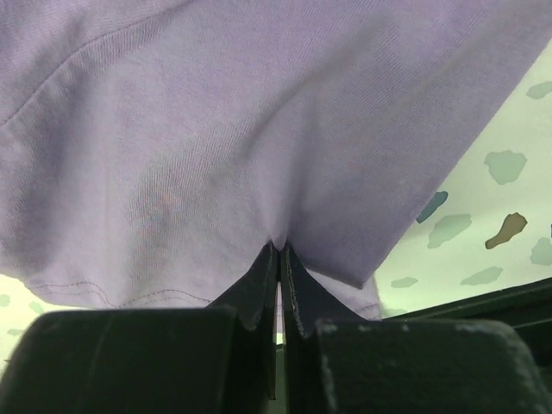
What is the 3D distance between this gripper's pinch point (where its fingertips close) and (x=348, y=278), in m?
0.03

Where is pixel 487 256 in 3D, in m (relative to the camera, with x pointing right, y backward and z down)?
(0.087, -0.142, 0.019)

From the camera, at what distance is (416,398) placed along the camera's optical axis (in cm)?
2.9

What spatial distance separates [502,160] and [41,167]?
0.17 metres

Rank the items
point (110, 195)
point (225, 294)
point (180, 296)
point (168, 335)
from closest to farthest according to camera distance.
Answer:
point (168, 335) → point (225, 294) → point (110, 195) → point (180, 296)

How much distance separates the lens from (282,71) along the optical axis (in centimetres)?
9.9

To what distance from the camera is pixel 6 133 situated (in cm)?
11.9

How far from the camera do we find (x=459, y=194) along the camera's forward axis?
0.408 ft

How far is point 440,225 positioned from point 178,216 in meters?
0.10

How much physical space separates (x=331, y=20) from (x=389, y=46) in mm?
18

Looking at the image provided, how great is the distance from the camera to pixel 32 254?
6.24 inches

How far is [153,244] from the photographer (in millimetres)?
149

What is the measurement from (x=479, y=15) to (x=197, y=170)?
0.315ft

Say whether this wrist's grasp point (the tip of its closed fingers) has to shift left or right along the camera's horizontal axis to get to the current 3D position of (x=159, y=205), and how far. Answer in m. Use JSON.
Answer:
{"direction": "left", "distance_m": 0.047}

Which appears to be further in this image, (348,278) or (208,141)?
(348,278)

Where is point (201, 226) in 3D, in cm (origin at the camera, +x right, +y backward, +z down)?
(-3.4, -14.1, 0.6)

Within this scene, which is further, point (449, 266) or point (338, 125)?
point (449, 266)

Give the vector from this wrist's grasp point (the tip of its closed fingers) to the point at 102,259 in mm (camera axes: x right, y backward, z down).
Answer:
(-84, -10, 4)

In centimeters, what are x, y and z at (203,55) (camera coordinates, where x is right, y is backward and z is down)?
(-2.3, -10.0, -4.6)

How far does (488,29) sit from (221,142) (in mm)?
84

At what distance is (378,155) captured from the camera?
114mm

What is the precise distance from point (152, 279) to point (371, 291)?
0.10 m

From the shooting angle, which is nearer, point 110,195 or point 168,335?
point 168,335

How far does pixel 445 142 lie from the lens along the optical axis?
0.359 ft

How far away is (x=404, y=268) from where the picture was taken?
151mm

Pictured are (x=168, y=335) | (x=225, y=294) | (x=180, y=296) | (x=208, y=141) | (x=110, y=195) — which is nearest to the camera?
(x=168, y=335)

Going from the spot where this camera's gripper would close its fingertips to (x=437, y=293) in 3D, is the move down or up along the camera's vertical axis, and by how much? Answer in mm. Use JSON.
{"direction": "down", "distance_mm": 21}
